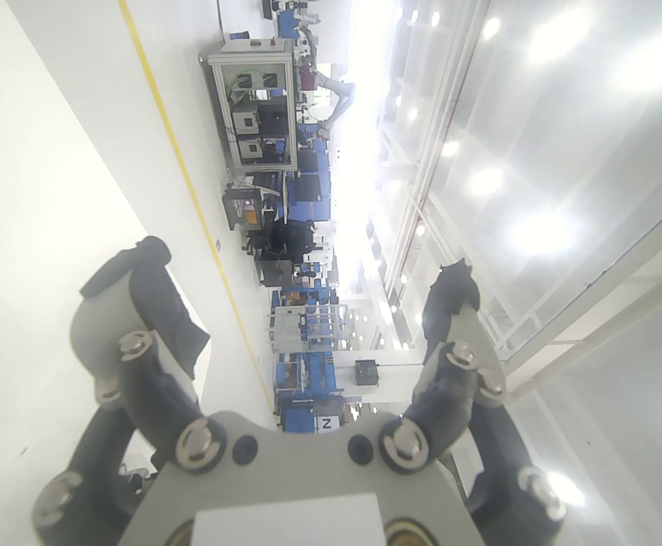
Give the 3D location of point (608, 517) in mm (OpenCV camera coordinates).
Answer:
(3769, 3333, 4223)

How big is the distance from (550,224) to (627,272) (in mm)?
1041

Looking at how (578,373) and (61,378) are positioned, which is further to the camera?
(578,373)

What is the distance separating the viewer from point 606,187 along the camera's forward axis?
3575 millimetres

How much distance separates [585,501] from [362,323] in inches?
186.83

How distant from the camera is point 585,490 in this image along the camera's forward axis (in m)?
4.535

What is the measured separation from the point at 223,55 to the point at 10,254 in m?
3.223

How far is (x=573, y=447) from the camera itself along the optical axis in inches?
187.98

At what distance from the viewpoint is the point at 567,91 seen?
3.691 metres

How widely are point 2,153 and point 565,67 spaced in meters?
5.449

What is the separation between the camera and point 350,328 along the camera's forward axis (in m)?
7.644

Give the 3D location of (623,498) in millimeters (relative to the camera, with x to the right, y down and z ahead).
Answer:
(3847, 2977, 4089)

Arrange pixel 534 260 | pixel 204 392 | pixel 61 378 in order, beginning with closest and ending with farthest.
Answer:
pixel 61 378 → pixel 204 392 → pixel 534 260

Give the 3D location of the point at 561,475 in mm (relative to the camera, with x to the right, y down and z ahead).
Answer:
(3697, 3269, 4893)

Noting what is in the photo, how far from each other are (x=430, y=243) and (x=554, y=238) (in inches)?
103.22

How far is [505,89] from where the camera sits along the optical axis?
175.46 inches

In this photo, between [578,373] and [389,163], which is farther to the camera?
[389,163]

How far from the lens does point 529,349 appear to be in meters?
5.058

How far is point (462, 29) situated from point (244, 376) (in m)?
6.865

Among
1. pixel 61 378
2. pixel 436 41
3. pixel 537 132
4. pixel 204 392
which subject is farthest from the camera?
pixel 436 41

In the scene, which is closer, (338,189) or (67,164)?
(67,164)

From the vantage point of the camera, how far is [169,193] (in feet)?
6.218

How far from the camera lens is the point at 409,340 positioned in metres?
7.994
